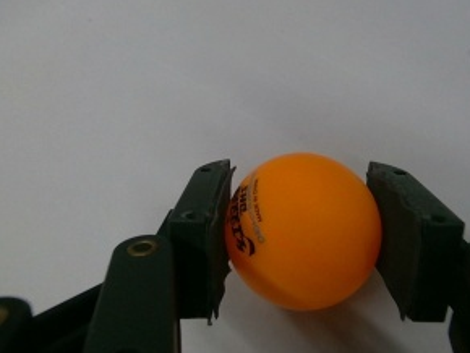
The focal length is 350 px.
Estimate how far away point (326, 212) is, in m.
0.065
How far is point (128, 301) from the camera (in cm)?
5.3
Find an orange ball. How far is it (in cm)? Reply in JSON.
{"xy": [303, 222], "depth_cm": 6.3}
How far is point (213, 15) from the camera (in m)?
0.176
